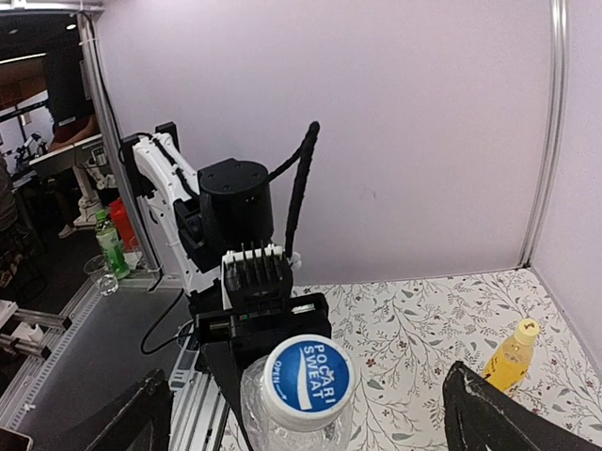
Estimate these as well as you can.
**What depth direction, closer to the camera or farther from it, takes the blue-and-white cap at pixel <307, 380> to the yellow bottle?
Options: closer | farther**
farther

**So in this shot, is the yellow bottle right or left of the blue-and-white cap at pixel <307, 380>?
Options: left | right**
right

